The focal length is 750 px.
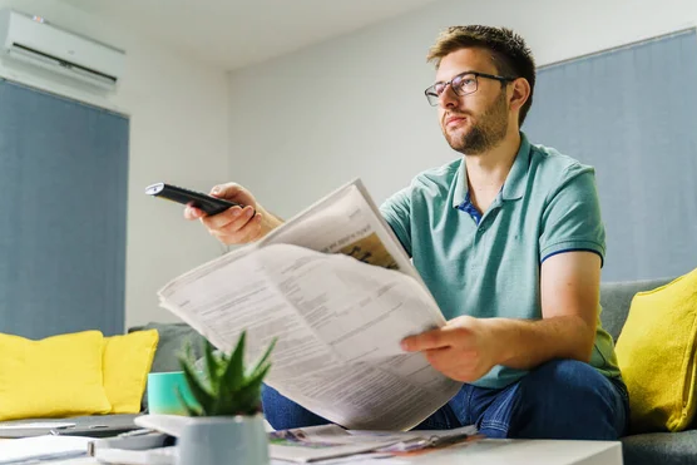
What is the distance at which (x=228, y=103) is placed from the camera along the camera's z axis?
505 cm

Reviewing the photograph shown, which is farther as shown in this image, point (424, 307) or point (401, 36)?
point (401, 36)

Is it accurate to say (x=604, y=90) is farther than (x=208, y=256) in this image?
No

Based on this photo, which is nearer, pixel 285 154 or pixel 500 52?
pixel 500 52

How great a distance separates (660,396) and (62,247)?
3.17 metres

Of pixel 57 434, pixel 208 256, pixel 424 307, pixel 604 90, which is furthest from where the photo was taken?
pixel 208 256

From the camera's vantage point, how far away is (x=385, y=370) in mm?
956

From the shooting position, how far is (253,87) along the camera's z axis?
491cm

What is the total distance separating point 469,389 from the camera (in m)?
1.23

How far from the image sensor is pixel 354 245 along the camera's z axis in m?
0.81

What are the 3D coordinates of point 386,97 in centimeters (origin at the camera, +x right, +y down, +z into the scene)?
(22, -77, 421)

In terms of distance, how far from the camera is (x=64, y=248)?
3.91 meters

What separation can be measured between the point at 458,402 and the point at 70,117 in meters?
3.36

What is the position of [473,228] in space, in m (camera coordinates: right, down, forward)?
(0.24, -0.01, 1.42)

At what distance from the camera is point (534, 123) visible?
3.59 metres

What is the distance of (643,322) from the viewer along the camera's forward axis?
1.76 metres

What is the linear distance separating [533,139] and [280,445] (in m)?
2.95

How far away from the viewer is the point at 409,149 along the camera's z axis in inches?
160

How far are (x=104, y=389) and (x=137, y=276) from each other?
3.67 feet

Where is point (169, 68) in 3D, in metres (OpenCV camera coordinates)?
(-1.12, -1.03, 4.66)

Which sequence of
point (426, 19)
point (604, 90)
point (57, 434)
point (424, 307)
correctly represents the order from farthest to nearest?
1. point (426, 19)
2. point (604, 90)
3. point (57, 434)
4. point (424, 307)

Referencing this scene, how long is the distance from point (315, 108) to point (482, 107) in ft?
10.1

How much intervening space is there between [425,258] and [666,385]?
0.62 metres
